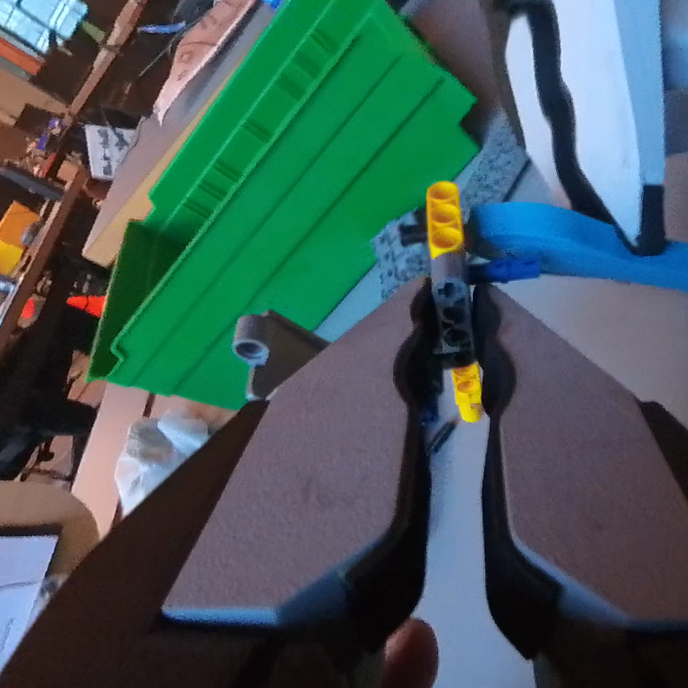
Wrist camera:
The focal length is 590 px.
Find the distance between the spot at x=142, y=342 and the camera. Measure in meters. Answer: about 0.405 m
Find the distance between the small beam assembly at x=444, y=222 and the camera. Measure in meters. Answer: about 0.129 m
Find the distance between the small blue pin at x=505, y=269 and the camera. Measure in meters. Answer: about 0.130 m
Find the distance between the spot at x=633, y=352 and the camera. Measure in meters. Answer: about 0.205 m
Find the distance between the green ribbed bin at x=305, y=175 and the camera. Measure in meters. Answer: about 0.344 m
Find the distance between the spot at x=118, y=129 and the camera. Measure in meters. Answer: about 3.406 m
